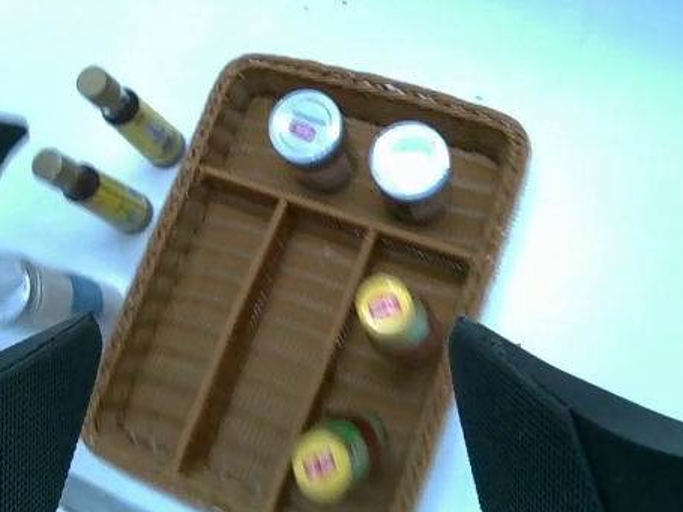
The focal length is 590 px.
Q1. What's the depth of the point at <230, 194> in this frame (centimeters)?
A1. 57.8 cm

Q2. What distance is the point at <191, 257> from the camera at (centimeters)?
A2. 57.3 cm

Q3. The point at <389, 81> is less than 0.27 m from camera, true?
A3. No

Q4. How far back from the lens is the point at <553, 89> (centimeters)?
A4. 56.5 cm

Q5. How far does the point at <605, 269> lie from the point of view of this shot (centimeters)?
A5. 52.6 cm

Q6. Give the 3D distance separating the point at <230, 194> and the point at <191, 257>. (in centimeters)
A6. 7.3 cm

